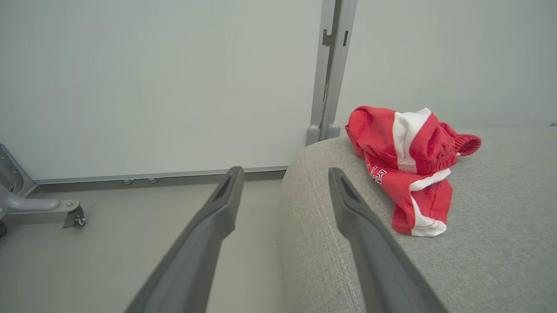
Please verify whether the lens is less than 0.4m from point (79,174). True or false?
false
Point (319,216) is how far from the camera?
0.294m or so.
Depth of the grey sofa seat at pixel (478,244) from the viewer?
0.209m or so.
